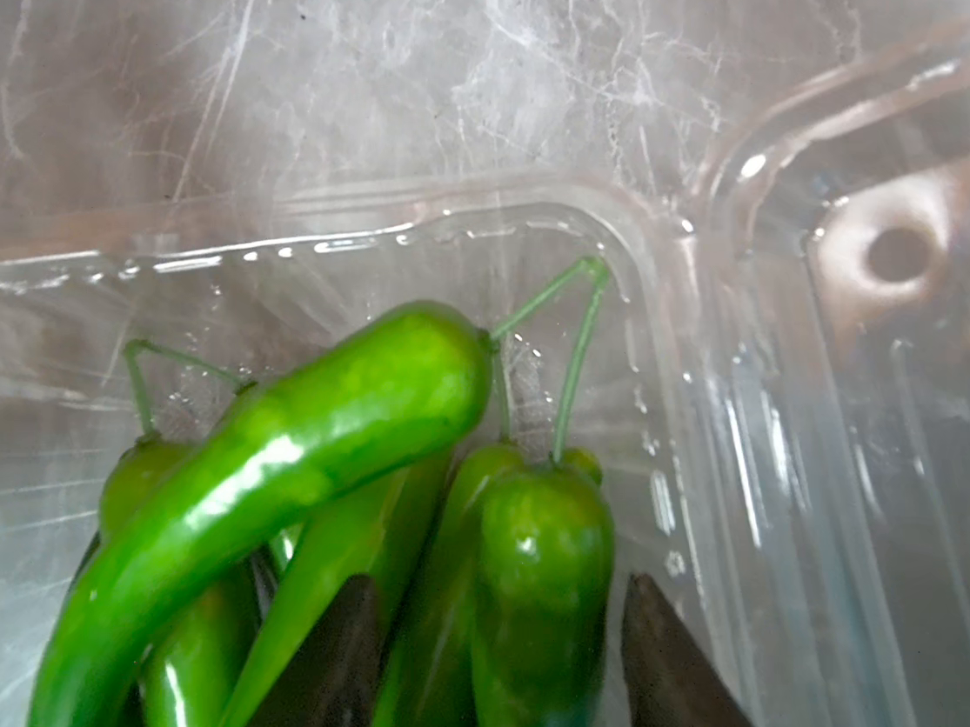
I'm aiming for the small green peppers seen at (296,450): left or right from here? left
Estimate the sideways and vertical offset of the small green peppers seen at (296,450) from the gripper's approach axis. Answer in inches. left: 1.3 inches, up: 1.0 inches
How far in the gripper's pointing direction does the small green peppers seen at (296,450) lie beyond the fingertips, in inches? ~0.3 inches
